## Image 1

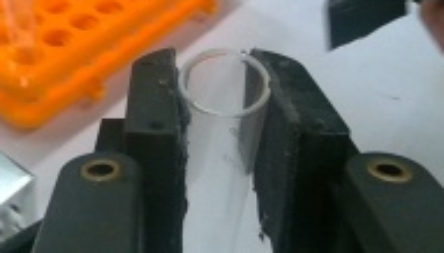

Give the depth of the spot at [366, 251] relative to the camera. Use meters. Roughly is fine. 0.07
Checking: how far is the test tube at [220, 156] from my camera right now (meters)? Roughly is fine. 0.09
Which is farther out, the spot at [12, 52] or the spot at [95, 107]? spot at [95, 107]
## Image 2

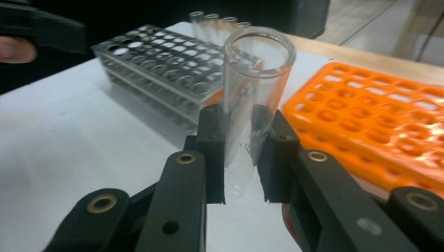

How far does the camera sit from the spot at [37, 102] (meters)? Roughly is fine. 0.38
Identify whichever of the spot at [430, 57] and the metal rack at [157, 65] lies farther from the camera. spot at [430, 57]
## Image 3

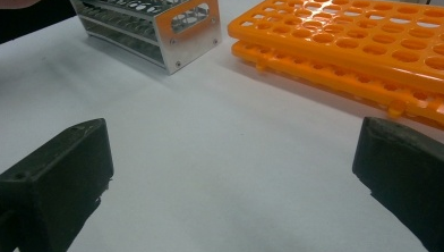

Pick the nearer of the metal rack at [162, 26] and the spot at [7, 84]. metal rack at [162, 26]
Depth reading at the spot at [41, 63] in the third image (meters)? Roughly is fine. 0.39
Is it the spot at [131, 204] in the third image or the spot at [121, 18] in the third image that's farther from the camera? spot at [121, 18] in the third image
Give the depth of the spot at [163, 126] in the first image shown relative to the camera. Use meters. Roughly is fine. 0.08
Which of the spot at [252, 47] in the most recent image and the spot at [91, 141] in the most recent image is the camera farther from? spot at [252, 47] in the most recent image
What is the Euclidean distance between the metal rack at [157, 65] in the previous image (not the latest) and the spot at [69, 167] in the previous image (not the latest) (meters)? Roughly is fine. 0.16
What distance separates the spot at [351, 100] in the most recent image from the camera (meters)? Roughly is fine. 0.24
